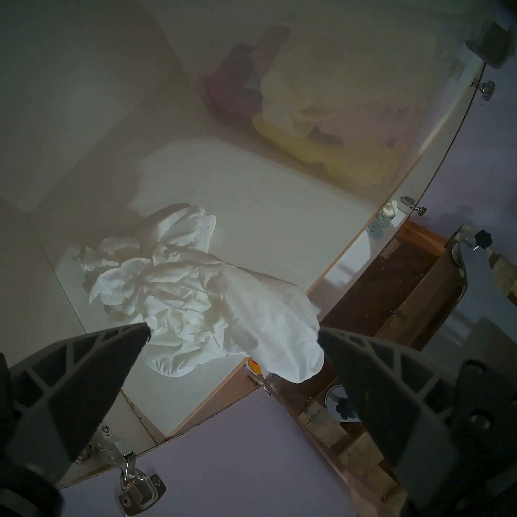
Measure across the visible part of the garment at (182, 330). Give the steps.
Real span: about 15.0 cm
Opposite edges: (151, 368), (236, 266)
Span in the image = sqrt((236 - 151)^2 + (368 - 266)^2) = 133 px
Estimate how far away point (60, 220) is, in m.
0.451
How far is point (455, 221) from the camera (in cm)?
85.8
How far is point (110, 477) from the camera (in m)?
0.169
